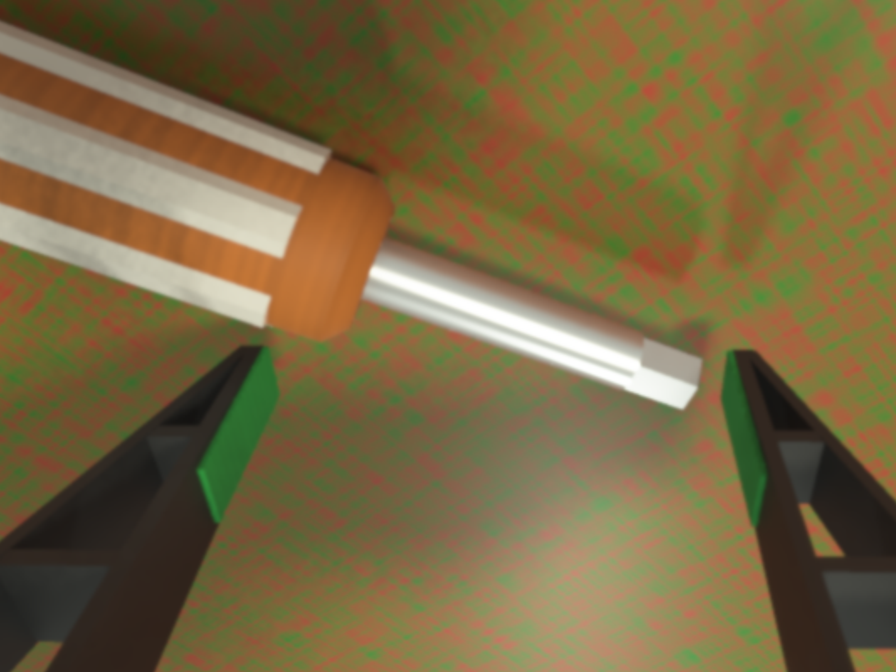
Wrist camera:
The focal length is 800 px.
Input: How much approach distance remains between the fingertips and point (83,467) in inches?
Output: 0.5
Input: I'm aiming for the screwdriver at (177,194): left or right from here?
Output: left
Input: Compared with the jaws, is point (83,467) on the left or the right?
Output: left
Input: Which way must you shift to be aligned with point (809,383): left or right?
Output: right
